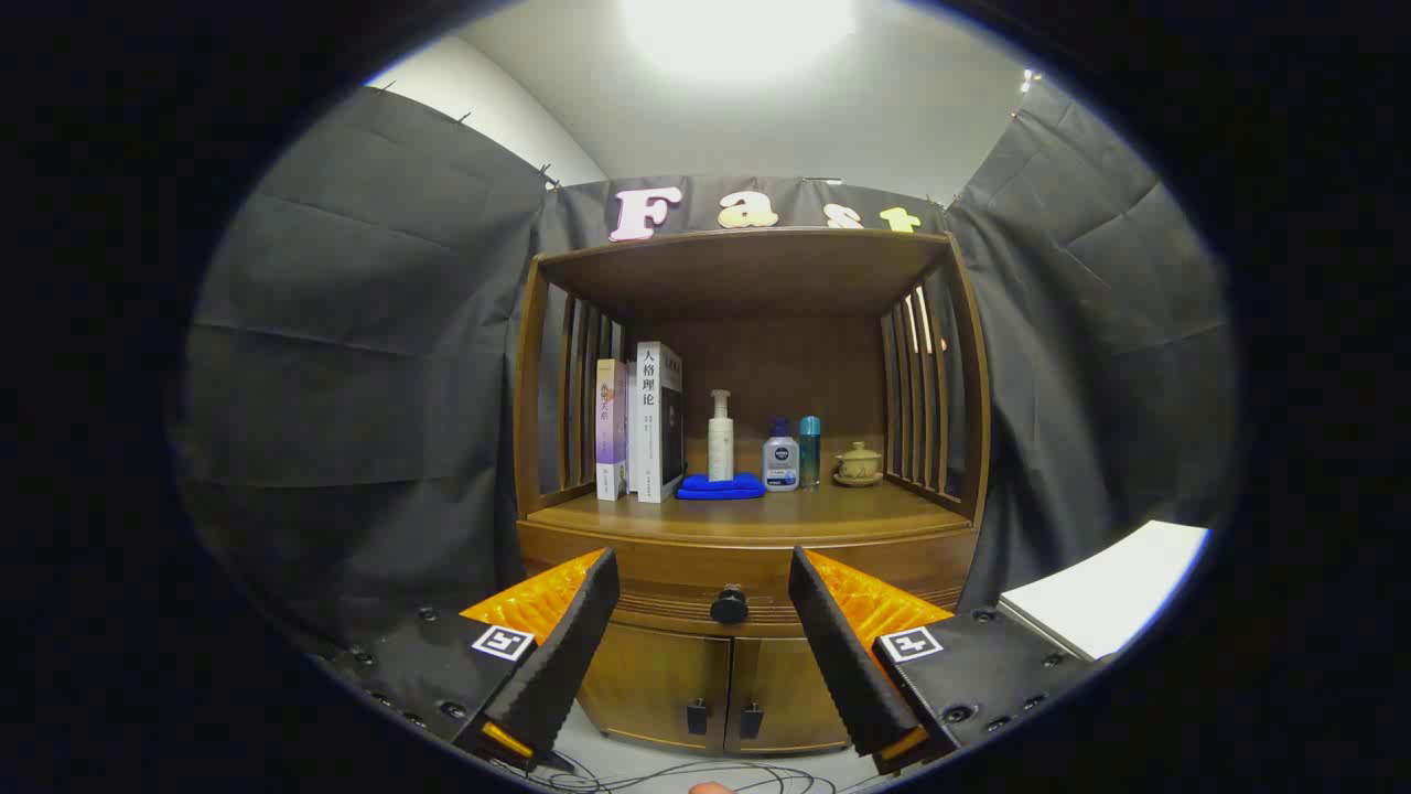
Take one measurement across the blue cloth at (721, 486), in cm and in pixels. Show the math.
Real size ≈ 12.6 cm
Opposite edges: (678, 489), (761, 484)
Size in the image = √((761 − 678)² + (489 − 484)²) = 83 px
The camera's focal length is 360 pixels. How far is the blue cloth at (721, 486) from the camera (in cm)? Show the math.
Distance from the camera = focal length × real size / size in the image = 360 × 12.6 / 83 = 54.7 cm
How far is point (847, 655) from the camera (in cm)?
7.0
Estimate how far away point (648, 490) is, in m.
0.498
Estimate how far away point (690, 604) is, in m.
0.334
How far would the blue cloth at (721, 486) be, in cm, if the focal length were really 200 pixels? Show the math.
Distance from the camera = focal length × real size / size in the image = 200 × 12.6 / 83 = 30.4 cm
